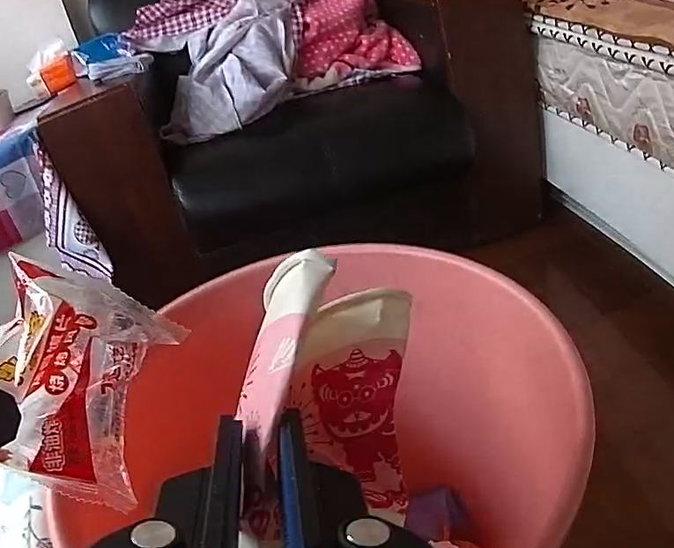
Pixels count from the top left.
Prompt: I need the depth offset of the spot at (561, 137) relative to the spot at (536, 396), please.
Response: 30.6 in farther.

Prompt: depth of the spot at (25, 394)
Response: I'd estimate 5.9 in.

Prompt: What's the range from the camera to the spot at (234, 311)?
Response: I'd say 11.4 in.

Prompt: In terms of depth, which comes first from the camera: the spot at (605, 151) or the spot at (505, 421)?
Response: The spot at (505, 421) is the nearer one.

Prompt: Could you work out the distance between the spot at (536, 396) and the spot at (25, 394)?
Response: Straight line: 7.9 in.

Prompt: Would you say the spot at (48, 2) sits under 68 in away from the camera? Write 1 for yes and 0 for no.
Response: 1

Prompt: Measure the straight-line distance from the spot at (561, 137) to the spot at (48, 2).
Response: About 51.2 in.

